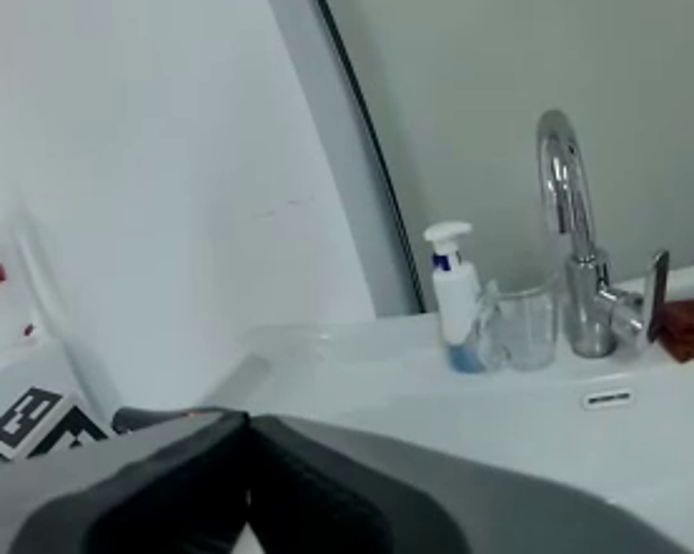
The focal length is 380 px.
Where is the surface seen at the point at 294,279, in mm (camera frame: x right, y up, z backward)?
(-79, -4, -576)

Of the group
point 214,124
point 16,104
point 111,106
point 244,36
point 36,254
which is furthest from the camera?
point 36,254

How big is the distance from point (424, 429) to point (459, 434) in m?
0.038

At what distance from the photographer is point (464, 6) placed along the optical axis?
491 mm

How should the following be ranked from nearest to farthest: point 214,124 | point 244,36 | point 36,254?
point 244,36 → point 214,124 → point 36,254

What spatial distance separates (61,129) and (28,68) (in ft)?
0.724

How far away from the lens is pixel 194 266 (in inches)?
25.48

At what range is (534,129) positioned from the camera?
1.745ft

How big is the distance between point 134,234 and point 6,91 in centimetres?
65.3

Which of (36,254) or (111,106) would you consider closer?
(111,106)

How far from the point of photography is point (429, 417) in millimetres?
427

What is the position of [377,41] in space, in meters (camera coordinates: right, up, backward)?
(0.064, 0.371, -0.550)

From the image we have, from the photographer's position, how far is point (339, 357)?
0.562 metres

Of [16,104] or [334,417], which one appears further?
[16,104]

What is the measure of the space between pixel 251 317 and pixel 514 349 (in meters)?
0.406

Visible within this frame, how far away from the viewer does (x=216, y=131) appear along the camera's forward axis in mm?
526

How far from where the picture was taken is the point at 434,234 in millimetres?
408

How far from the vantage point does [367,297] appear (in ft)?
1.795

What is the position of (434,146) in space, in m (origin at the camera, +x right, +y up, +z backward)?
(0.144, 0.201, -0.589)

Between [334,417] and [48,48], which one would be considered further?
[48,48]

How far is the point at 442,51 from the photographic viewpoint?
0.528 m

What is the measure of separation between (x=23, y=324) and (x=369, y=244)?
1.071m

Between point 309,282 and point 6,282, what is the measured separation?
0.977 m
